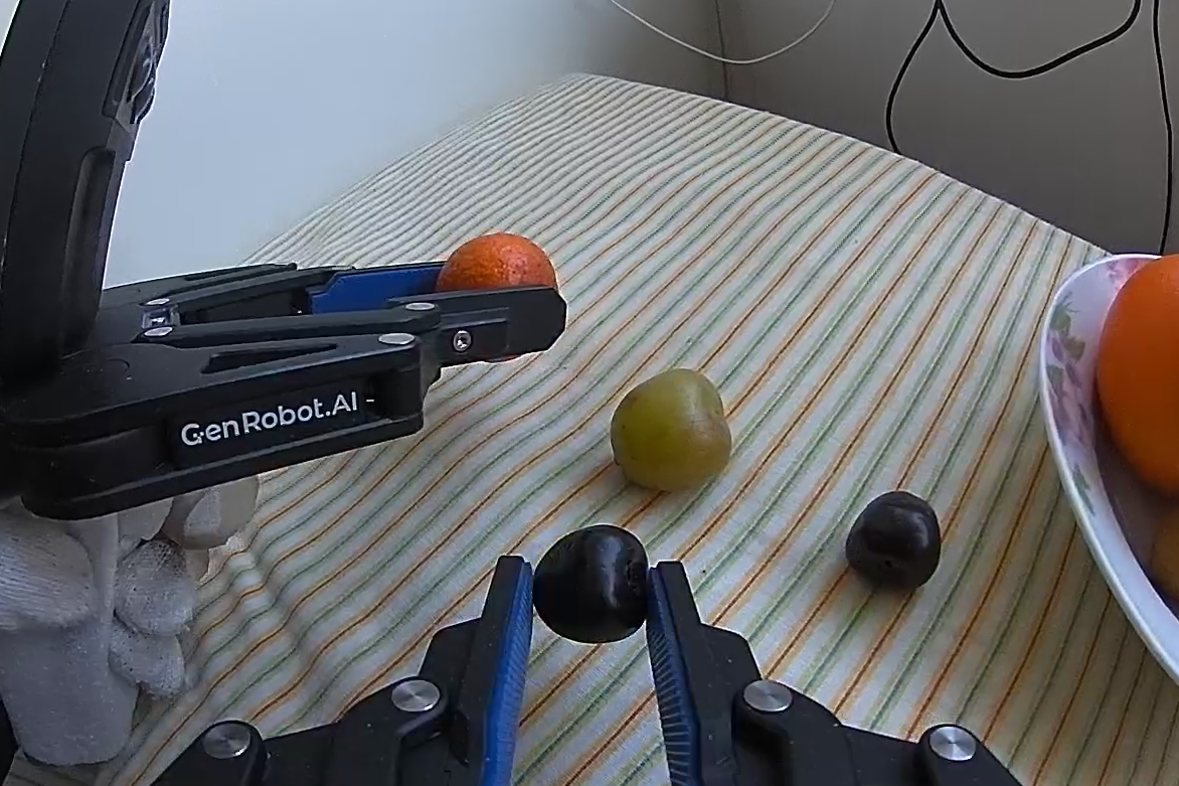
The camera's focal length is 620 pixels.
Input: Compared with the floral bowl located at 1070,430, which side is the striped cloth located at 830,310 on in the image, left or right?
Output: left
Input: Which side is the dark plum on compared to the floral bowl located at 1070,430 in the image, right or left?
Output: left
Input: Is the green fruit located at 670,430 less than 7 cm in width? Return a boolean.
Output: true
Input: The green fruit located at 670,430 doesn't move. Which way, right or left, does the floral bowl located at 1070,430 need to travel in the image to reach it?
Output: left
